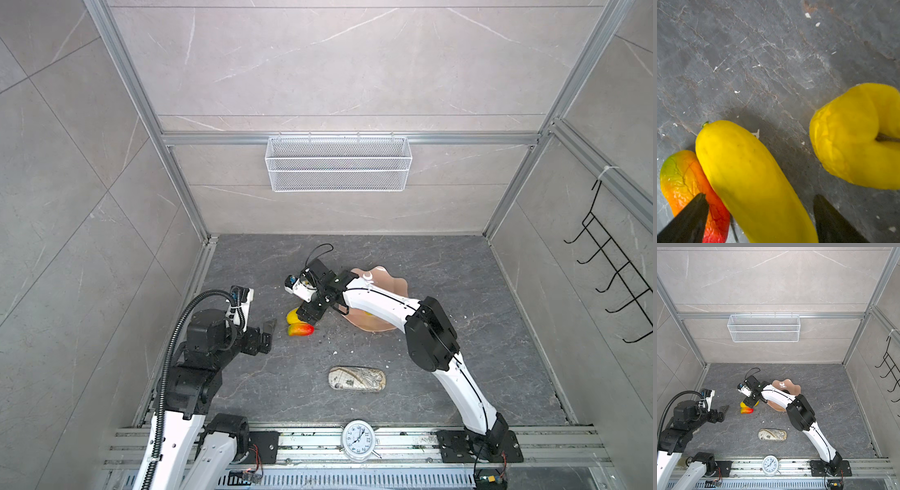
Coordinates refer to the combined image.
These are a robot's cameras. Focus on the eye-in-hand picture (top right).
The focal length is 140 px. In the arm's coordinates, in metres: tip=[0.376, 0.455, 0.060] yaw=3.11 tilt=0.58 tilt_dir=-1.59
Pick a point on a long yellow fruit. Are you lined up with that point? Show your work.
Long yellow fruit: pixel (752, 179)
Going straight down, the gripper lands at: (761, 199)
Gap right in the image ~ -0.005 m
Gap up in the image ~ 0.013 m
Image right, in the arm's axes = (cos(yaw), sin(yaw)) = (cos(3.11), sin(3.11)) = (-1.000, 0.032)
Image up, in the arm's axes = (-sin(yaw), cos(yaw)) = (-0.032, -1.000)
Move = gap right * image right + gap up * image up = -0.005 * (-1.000, 0.032) + 0.013 * (-0.032, -1.000) = (0.005, -0.013) m
New position = tip + move = (0.376, 0.455) + (0.005, -0.013) = (0.381, 0.442) m
Distance to move = sqrt(0.005**2 + (-0.013)**2) = 0.014 m
Lined up (within 0.02 m)? 0.014 < 0.02, so yes
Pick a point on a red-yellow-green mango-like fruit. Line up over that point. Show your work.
Red-yellow-green mango-like fruit: pixel (681, 174)
Going straight down, the gripper lands at: (761, 199)
Gap right in the image ~ -0.063 m
Gap up in the image ~ 0.011 m
Image right, in the arm's axes = (cos(yaw), sin(yaw)) = (cos(3.11), sin(3.11)) = (-1.000, 0.032)
Image up, in the arm's axes = (-sin(yaw), cos(yaw)) = (-0.032, -1.000)
Move = gap right * image right + gap up * image up = -0.063 * (-1.000, 0.032) + 0.011 * (-0.032, -1.000) = (0.063, -0.013) m
New position = tip + move = (0.376, 0.455) + (0.063, -0.013) = (0.439, 0.442) m
Distance to move = sqrt(0.063**2 + (-0.013)**2) = 0.064 m
Lined up before moving (within 0.02 m)? 0.064 >= 0.02, so no
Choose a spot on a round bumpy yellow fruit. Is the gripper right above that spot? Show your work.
Round bumpy yellow fruit: pixel (868, 135)
Going straight down, the gripper lands at: (761, 199)
Gap right in the image ~ 0.062 m
Gap up in the image ~ 0.040 m
Image right, in the arm's axes = (cos(yaw), sin(yaw)) = (cos(3.11), sin(3.11)) = (-1.000, 0.032)
Image up, in the arm's axes = (-sin(yaw), cos(yaw)) = (-0.032, -1.000)
Move = gap right * image right + gap up * image up = 0.062 * (-1.000, 0.032) + 0.040 * (-0.032, -1.000) = (-0.063, -0.038) m
New position = tip + move = (0.376, 0.455) + (-0.063, -0.038) = (0.313, 0.417) m
Distance to move = sqrt((-0.063)**2 + (-0.038)**2) = 0.074 m
Lined up (within 0.02 m)? 0.074 >= 0.02, so no
